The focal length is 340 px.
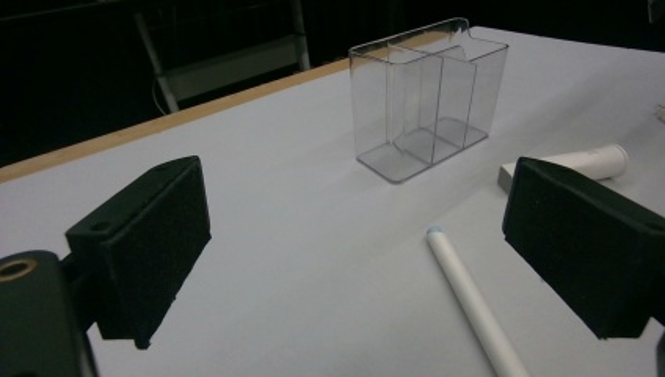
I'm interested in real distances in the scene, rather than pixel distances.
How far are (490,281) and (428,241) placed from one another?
0.145 feet

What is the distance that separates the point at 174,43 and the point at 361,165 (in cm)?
194.2

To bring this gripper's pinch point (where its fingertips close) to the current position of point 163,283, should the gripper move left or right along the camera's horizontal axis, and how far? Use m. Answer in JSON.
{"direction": "left", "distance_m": 0.047}

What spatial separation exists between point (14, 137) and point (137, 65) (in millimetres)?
675

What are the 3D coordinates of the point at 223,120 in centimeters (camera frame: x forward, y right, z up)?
(43.4, -13.9, 8.8)

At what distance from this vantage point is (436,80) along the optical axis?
25.4 cm

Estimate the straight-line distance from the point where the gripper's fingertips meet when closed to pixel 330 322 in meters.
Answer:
0.11

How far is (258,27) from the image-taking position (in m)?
2.06

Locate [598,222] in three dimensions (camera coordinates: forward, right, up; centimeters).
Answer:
(6.5, 5.1, -0.6)

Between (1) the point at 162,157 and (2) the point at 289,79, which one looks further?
(2) the point at 289,79

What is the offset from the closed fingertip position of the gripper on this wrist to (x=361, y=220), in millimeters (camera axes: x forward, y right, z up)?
(150, 12, -22)

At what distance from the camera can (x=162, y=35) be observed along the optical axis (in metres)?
1.78

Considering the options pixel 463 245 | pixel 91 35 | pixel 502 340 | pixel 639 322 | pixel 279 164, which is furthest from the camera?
pixel 91 35

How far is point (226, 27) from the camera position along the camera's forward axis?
6.446ft

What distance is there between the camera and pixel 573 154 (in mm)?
261

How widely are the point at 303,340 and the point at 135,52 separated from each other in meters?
1.88

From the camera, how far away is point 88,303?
0.06 m

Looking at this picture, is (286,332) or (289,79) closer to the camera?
(286,332)

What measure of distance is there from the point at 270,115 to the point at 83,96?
1708mm

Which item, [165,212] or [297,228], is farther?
[297,228]

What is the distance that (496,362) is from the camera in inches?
6.31

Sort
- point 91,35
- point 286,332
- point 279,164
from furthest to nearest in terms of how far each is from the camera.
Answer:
point 91,35, point 279,164, point 286,332

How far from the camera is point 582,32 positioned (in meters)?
0.73

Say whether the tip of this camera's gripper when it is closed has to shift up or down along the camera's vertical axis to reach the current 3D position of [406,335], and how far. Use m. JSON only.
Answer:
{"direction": "down", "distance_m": 0.077}

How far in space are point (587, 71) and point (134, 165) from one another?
0.57 m

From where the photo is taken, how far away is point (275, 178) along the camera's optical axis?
318 millimetres

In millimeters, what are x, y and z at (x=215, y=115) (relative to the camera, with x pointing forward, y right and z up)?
(449, -154, 97)
